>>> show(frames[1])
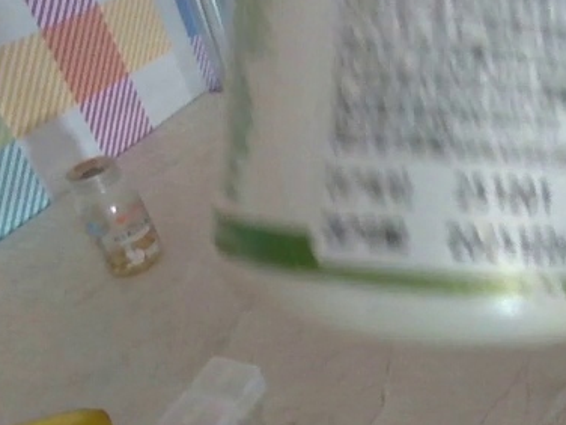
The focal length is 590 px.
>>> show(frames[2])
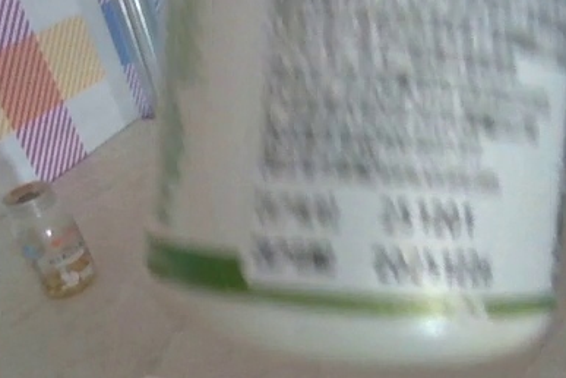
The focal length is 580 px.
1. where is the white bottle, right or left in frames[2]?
Right
